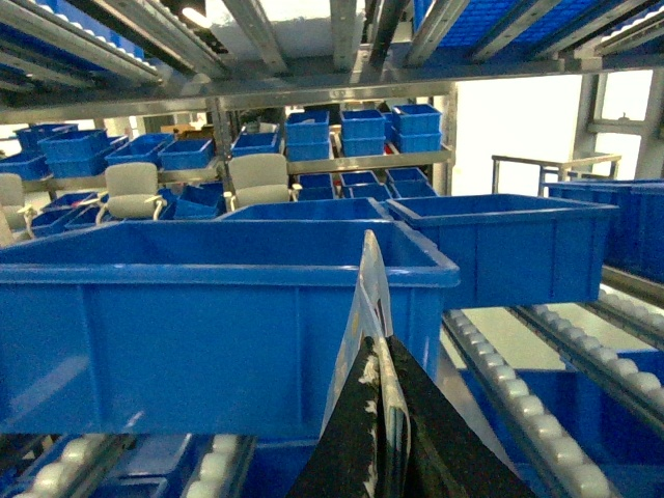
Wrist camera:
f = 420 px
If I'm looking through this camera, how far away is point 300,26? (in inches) 30 inches
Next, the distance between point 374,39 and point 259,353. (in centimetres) 76 centimetres
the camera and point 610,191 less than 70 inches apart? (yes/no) yes
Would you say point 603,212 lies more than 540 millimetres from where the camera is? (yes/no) yes
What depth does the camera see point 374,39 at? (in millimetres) 872 millimetres
